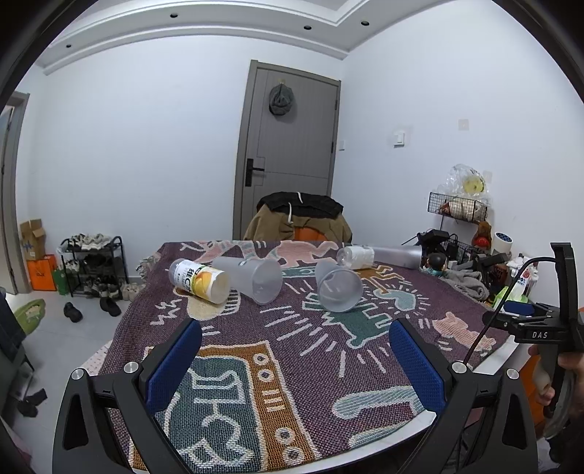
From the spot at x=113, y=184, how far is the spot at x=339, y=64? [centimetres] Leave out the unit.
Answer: 235.1
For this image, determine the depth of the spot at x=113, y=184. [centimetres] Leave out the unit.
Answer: 134.5
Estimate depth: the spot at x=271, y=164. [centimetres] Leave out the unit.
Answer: 178.4
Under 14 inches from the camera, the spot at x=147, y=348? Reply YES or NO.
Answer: YES
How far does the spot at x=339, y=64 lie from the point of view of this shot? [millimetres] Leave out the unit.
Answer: 1604
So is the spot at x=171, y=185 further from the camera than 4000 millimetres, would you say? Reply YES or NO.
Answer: NO
